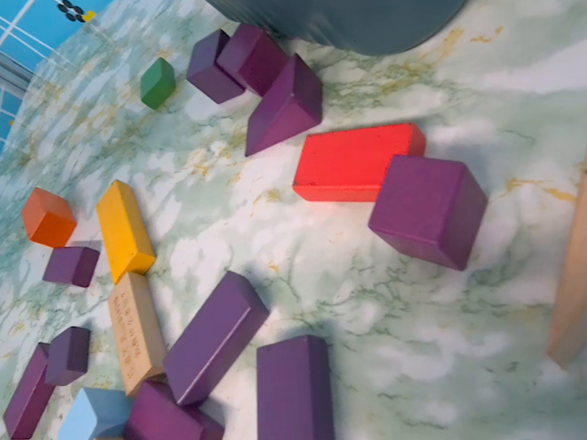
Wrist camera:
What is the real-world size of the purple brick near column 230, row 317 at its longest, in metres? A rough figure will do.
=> It's 0.06 metres long.
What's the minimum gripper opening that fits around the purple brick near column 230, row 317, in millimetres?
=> Something like 30 millimetres.
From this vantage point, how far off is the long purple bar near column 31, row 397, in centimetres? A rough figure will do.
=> Its depth is about 29 centimetres.
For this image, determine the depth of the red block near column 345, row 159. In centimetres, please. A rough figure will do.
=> It's roughly 19 centimetres from the lens.
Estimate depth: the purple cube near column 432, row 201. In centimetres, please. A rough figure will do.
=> The purple cube near column 432, row 201 sits about 14 centimetres away.
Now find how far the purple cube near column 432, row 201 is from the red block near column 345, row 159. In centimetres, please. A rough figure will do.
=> I'd say 6 centimetres.
